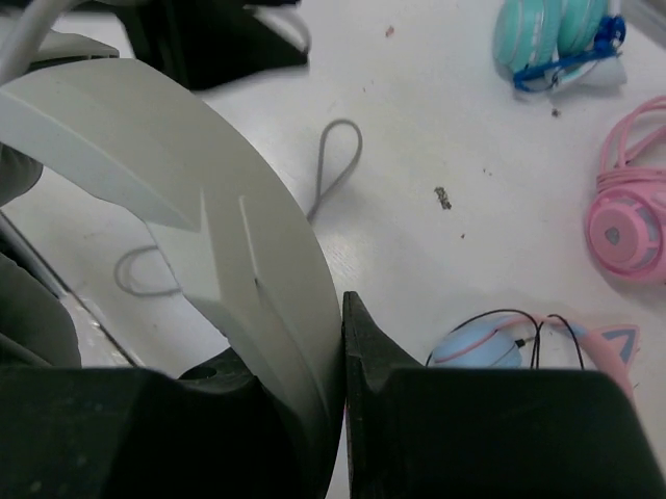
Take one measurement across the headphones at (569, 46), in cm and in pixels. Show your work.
True size ≈ 12.9 cm
Edge pixels: (493, 46), (618, 46)
Apparent size = 618 - 493 = 125 px
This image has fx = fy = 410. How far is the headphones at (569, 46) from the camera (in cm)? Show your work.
Depth = focal length × true size / apparent size = 410 × 12.9 / 125 = 42.3 cm
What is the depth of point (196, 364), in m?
0.466
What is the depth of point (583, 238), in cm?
45.3
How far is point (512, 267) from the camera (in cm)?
45.4
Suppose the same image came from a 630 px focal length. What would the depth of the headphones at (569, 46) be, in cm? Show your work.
Depth = focal length × true size / apparent size = 630 × 12.9 / 125 = 65.0 cm
